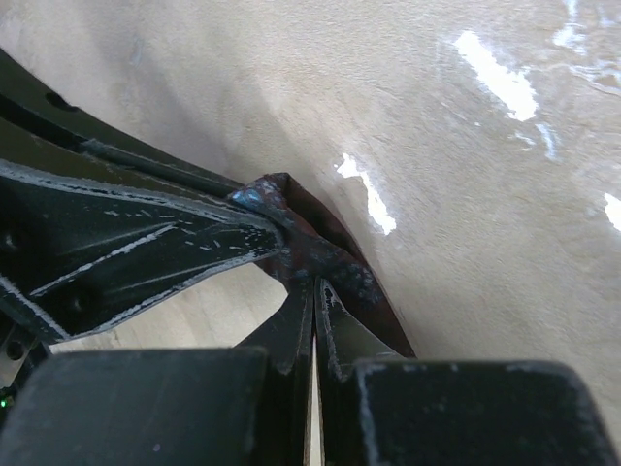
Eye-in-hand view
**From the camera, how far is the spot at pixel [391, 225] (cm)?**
14.2 centimetres

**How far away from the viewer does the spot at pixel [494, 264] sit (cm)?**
12.7 centimetres

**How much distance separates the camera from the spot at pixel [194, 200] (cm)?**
11.9 centimetres

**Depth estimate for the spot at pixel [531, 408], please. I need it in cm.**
3.1 centimetres

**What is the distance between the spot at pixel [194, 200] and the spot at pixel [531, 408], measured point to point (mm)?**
107 millimetres

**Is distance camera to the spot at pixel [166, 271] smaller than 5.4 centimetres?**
No

